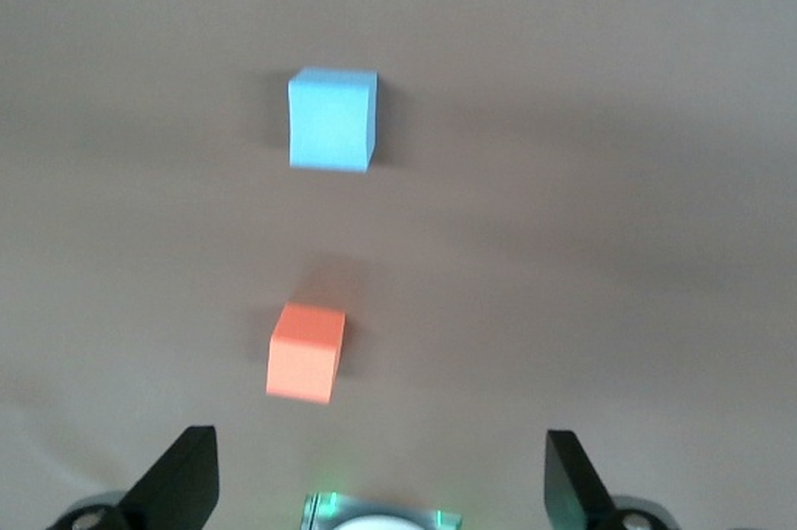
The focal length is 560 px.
### Is the blue block at (331, 102) to the gripper's left or to its right?
left

### Along the gripper's forward direction, how far do the fingertips have left to the blue block at (331, 102)? Give it in mm. Just the number.
260

